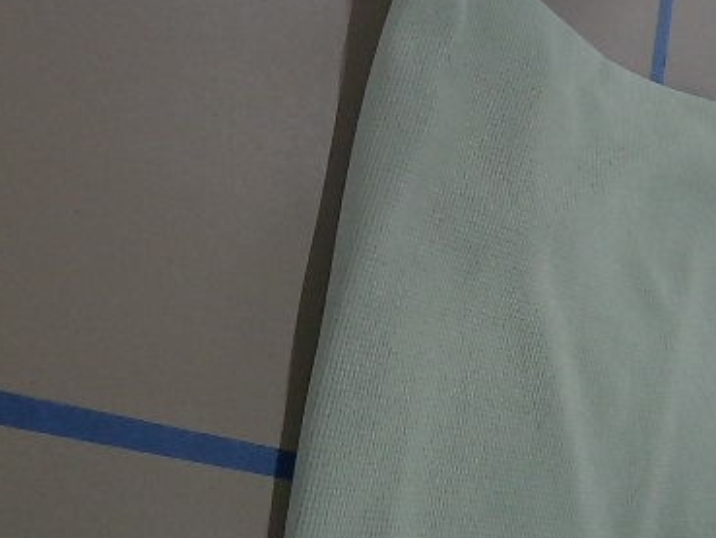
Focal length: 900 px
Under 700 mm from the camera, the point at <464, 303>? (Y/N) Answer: Y
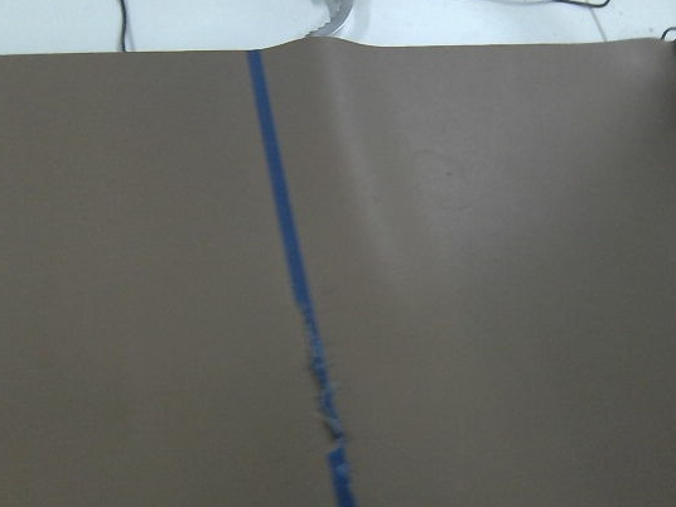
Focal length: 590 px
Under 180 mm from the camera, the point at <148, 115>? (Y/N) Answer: N
